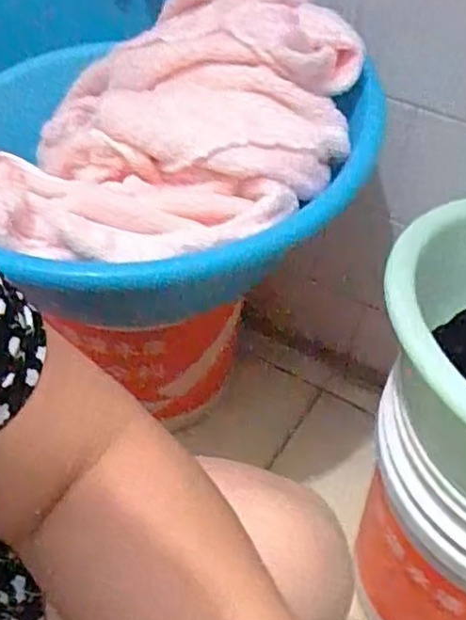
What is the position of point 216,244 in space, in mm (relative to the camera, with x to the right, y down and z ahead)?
(-12, -48, 502)

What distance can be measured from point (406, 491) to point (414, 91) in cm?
43.7

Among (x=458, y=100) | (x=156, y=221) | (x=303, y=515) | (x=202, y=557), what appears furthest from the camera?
(x=458, y=100)

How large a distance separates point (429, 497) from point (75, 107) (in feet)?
1.67

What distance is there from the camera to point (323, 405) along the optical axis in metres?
1.05

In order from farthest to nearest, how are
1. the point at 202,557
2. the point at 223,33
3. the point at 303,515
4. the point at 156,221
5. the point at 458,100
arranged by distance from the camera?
the point at 458,100
the point at 223,33
the point at 156,221
the point at 303,515
the point at 202,557

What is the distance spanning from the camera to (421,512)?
585 millimetres

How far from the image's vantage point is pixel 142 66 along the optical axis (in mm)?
631

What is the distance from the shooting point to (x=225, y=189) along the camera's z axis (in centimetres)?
53.3

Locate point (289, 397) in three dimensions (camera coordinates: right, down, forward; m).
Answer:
(0.089, 0.139, 1.073)

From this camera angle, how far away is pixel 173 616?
0.914 feet

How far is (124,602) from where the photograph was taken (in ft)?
0.96

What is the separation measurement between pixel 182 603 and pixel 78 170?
39.6 centimetres

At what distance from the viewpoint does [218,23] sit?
59.6 centimetres

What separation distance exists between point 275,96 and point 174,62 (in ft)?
0.33

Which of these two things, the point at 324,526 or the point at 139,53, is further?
the point at 139,53

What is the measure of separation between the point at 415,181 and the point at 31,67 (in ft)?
1.52

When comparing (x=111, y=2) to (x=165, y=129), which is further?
(x=111, y=2)

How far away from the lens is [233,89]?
579mm

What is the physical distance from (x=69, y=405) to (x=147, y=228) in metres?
0.23

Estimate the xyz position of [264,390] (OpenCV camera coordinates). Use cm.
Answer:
(4.9, 13.0, 108.4)

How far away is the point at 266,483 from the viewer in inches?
15.36

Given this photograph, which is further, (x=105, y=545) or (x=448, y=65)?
(x=448, y=65)
